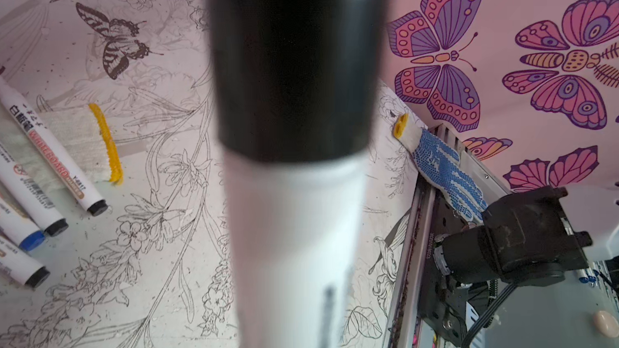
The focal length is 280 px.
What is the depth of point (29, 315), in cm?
17.6
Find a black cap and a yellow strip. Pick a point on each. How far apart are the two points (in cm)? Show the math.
Black cap: pixel (97, 209), depth ~ 20.1 cm
Yellow strip: pixel (116, 176), depth ~ 22.8 cm
Difference in the image plane ~ 2.3 cm
Depth difference = 22.8 - 20.1 = 2.7 cm
Straight-line distance = sqrt(difference in the image plane**2 + depth difference**2) = sqrt(2.3**2 + 2.7**2) = 3.5 cm
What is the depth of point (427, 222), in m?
0.417
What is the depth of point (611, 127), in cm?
47.6
